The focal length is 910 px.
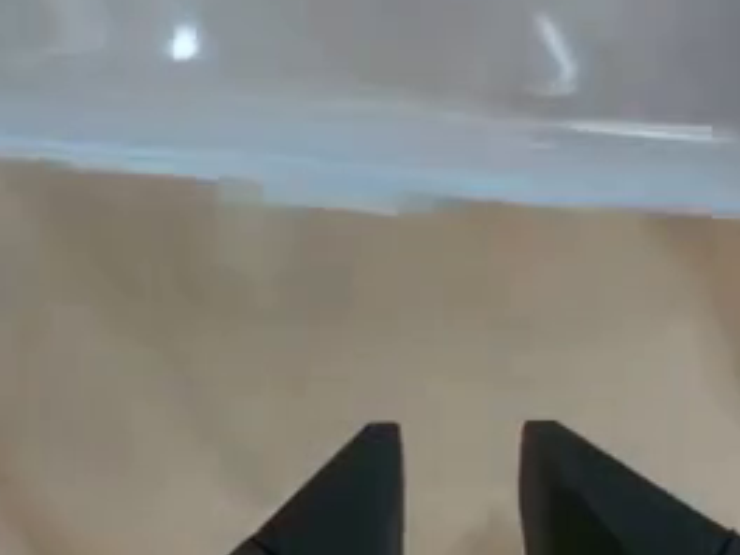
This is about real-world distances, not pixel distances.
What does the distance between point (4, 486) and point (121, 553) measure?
24 mm

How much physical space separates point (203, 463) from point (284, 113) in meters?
0.064

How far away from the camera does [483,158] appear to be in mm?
155

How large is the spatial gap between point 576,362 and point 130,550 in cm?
8.8

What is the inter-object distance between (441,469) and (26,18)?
10.4cm

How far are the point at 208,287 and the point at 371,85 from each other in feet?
0.144

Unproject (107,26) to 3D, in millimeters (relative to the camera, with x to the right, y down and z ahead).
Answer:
(-42, -40, 148)

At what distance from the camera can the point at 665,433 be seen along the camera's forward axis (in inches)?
6.56

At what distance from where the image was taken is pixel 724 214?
0.522 ft

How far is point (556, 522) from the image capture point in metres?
0.087

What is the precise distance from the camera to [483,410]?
16.4 cm

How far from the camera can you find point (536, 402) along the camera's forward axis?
6.48 inches

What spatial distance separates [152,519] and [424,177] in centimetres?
7.9

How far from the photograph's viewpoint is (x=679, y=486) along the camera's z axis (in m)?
0.169

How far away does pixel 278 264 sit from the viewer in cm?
15.7

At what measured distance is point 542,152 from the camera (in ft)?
0.511

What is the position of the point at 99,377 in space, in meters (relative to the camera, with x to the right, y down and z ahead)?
(-0.047, 0.017, 0.160)

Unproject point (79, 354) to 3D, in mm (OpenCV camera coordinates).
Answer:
(-50, 13, 159)
